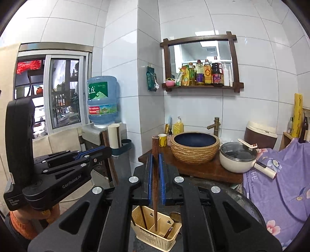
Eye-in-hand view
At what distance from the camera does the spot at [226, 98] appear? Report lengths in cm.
Roughly 90.0 centimeters from the viewpoint.

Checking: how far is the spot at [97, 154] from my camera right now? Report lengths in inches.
I'd say 6.0 inches.

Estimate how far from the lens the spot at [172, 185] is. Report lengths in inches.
About 2.9 inches.

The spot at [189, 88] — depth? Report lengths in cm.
Somewhere near 100.1 centimeters.

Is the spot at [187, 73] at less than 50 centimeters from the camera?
No.

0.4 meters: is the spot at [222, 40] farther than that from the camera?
Yes.

